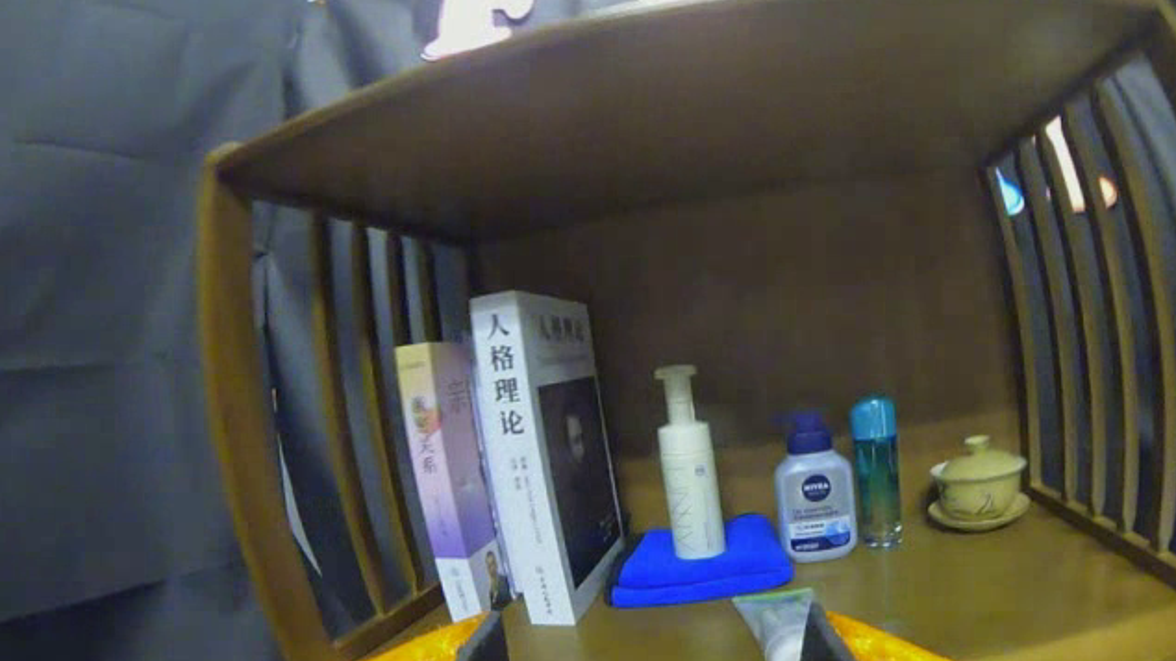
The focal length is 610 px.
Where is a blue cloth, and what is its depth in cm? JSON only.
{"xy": [750, 565], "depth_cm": 43.3}
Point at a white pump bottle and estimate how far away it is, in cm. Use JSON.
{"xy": [686, 445], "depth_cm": 48.5}
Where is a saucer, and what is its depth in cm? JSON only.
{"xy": [1023, 504], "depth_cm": 45.3}
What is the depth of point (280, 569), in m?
0.30
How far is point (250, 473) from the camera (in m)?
0.29
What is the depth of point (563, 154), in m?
0.40
